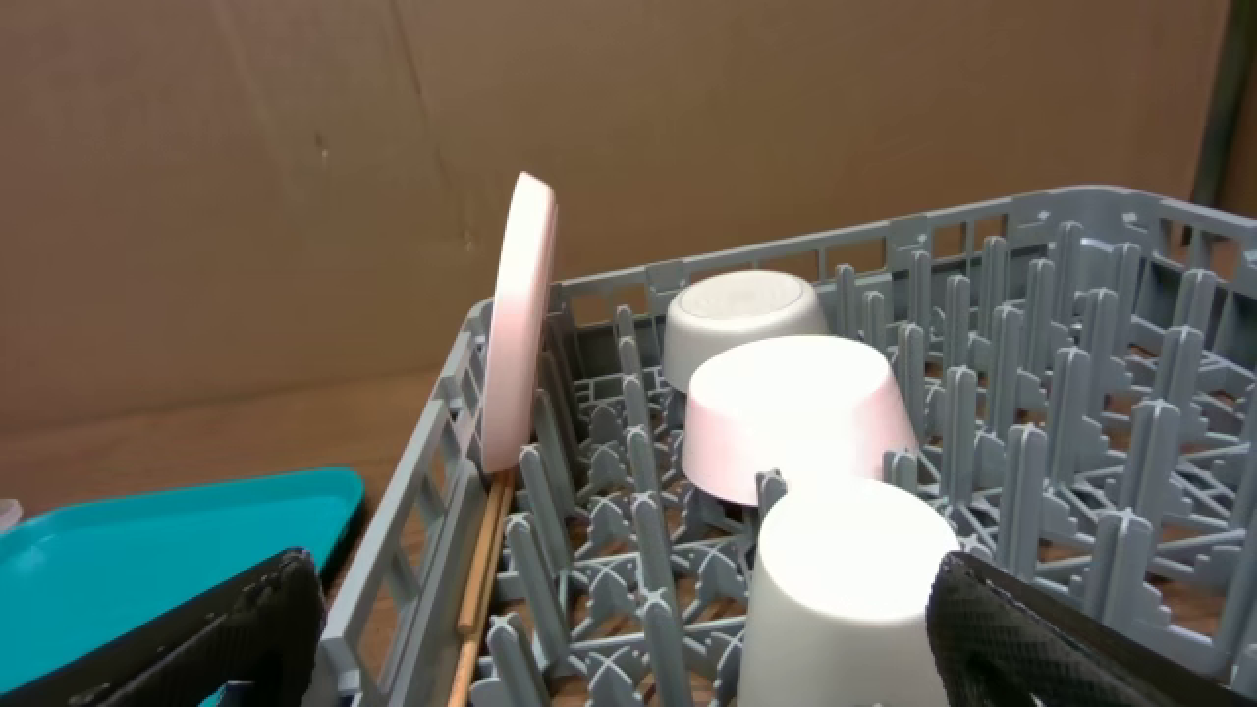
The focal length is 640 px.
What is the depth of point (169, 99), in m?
0.547
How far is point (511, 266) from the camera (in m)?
0.314
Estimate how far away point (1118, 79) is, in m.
0.537
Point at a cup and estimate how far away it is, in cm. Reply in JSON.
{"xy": [863, 588], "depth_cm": 17.3}
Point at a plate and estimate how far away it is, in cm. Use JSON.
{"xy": [523, 323], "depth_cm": 31.0}
